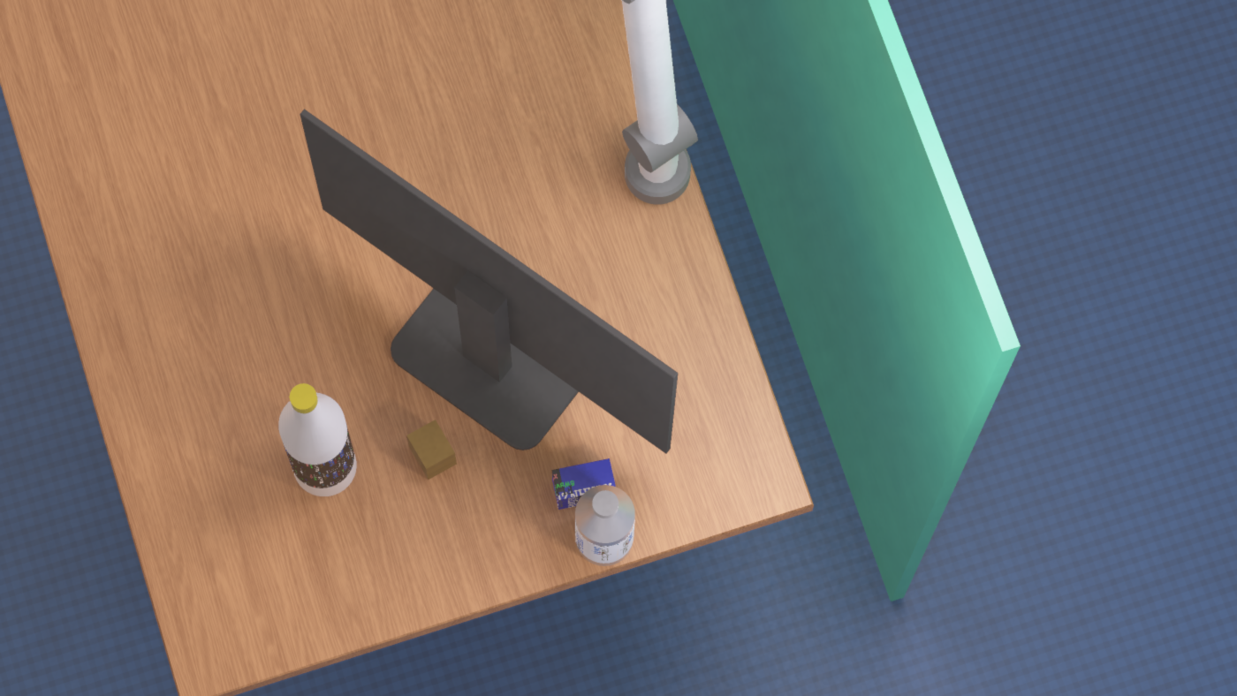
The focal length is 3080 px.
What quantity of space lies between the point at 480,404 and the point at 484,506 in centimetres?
12.4

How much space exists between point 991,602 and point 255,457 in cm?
122.7

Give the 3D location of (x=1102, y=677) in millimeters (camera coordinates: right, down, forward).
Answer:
(688, 468, 4387)

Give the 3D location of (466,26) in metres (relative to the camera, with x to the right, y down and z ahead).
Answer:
(-0.190, -0.404, 3.868)

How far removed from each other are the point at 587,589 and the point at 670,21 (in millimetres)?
888

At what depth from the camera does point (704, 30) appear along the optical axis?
14.705 feet

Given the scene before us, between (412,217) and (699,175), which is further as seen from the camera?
(699,175)

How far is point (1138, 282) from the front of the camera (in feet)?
14.96

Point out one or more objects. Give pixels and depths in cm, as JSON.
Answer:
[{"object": "bottle", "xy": [604, 525], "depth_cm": 353.6}, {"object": "block", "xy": [431, 450], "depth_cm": 365.4}]

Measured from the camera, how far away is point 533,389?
146.48 inches

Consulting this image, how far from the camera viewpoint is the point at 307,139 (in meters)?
3.46

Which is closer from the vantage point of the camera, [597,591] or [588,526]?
[588,526]

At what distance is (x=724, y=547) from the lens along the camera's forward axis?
4436 mm

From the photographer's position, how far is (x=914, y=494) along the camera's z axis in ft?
13.04

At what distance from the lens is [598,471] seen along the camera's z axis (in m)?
3.65

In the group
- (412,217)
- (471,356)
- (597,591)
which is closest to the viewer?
(412,217)

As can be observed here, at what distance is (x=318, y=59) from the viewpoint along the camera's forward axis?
3.85 metres

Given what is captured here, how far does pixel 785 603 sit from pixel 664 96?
109.9 cm
